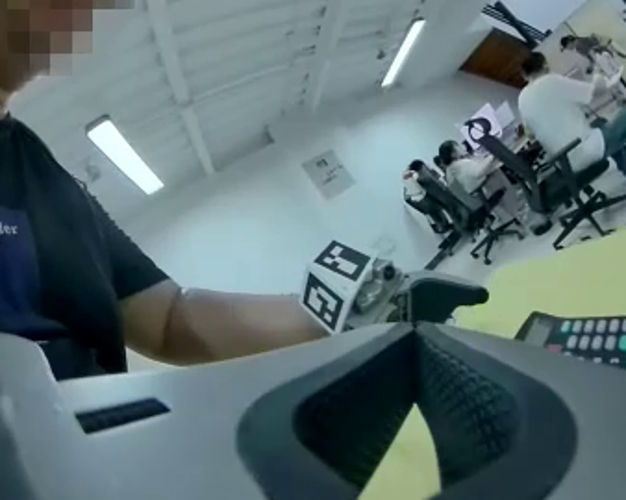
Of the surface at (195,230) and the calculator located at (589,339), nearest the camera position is the calculator located at (589,339).
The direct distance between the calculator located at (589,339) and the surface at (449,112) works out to 494 cm.
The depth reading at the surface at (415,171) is 245 cm.
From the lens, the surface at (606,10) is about 167 cm away.
